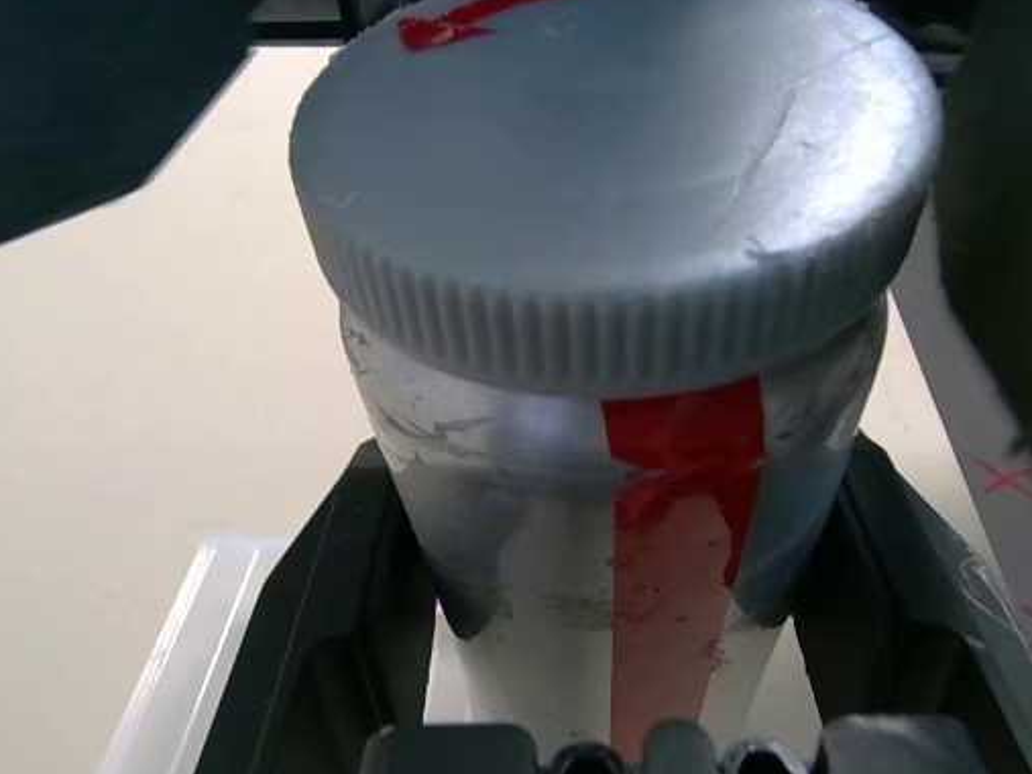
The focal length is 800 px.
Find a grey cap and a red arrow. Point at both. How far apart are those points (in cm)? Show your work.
Grey cap: at (648, 188), depth ≈ 5.9 cm
Red arrow: at (420, 35), depth ≈ 7.6 cm
Difference across the image ≈ 2.7 cm
Depth difference = 7.6 - 5.9 = 1.7 cm
Distance = √(difference across the image² + depth difference²) = √(2.7² + 1.7²) = 3.2 cm
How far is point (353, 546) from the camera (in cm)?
9.1
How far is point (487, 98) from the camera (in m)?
0.068
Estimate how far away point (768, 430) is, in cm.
6.5
